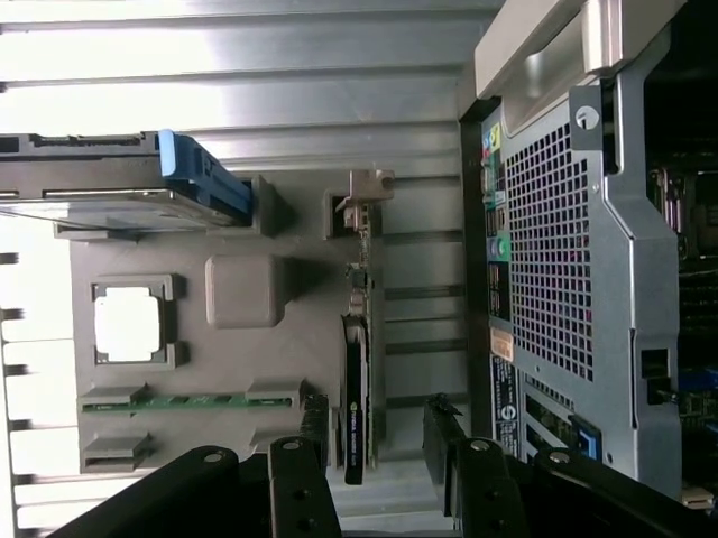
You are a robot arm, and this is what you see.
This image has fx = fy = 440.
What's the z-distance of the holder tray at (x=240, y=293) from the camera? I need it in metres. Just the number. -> 0.170
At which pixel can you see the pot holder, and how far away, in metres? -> not in this picture
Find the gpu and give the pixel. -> (x=358, y=381)
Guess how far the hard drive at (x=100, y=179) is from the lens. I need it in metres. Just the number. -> 0.156
